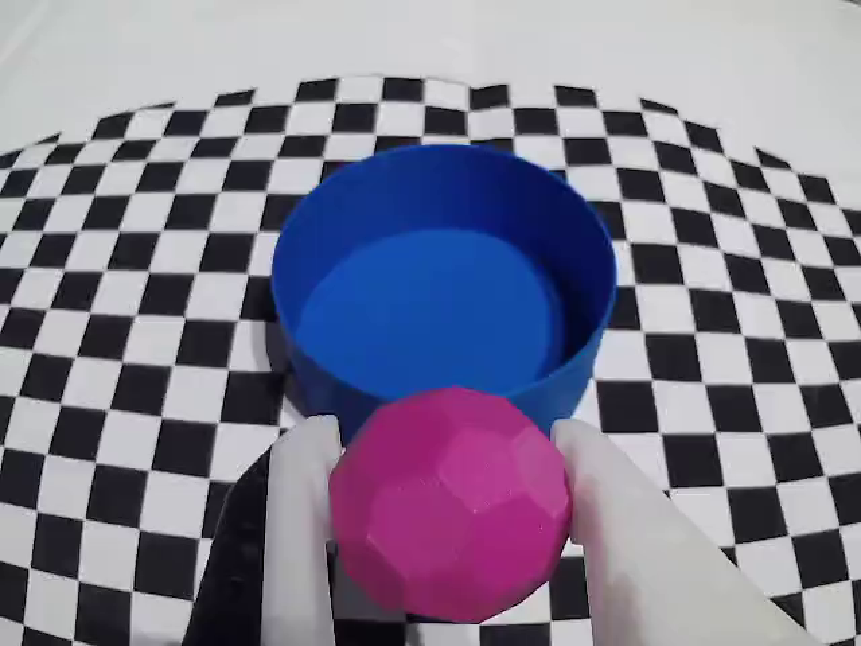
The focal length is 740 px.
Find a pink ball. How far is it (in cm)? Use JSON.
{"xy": [450, 491], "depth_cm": 9.3}
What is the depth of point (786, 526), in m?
0.211
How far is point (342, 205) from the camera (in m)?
0.241
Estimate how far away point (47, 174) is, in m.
0.278
